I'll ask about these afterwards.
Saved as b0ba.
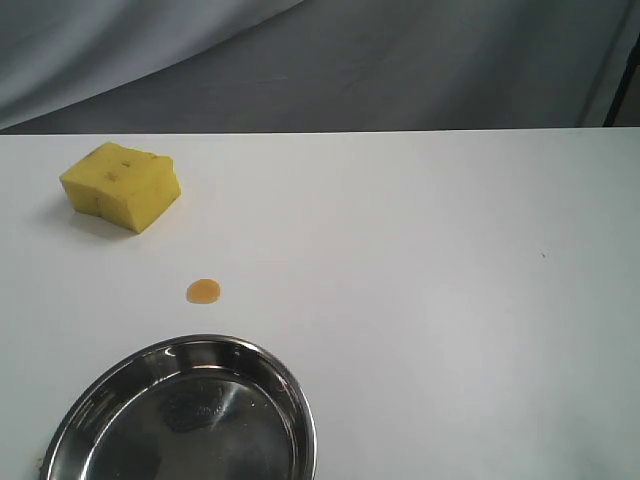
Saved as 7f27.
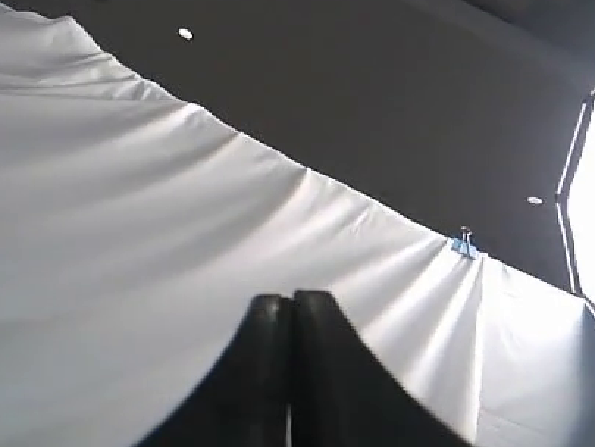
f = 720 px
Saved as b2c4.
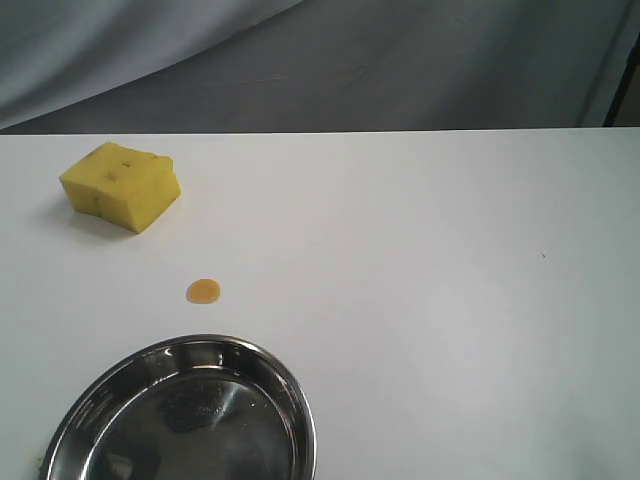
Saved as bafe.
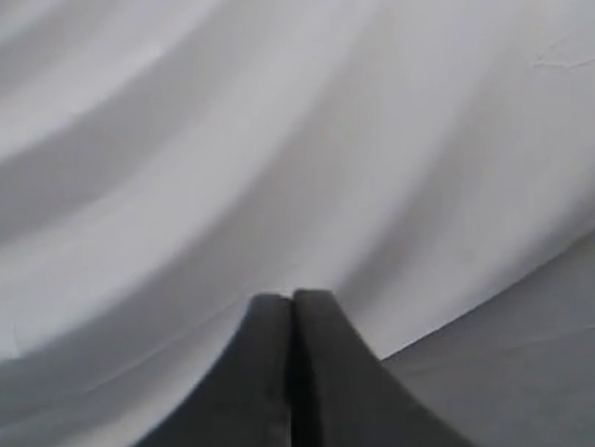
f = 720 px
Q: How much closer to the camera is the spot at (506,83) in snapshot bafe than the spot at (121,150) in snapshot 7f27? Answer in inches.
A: 9.9
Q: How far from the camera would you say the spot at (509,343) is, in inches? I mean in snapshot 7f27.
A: 53.3
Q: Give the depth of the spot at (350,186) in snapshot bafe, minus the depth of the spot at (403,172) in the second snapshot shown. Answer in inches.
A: -97.4
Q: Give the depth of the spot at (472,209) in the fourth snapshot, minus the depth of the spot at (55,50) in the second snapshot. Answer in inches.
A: -8.1
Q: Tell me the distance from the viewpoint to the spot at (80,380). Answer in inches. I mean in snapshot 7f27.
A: 43.0
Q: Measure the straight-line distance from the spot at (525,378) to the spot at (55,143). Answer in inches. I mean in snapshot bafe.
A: 30.6
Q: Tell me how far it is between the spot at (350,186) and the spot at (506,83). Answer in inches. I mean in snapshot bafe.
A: 9.8
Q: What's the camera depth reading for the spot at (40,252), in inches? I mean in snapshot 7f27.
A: 43.5
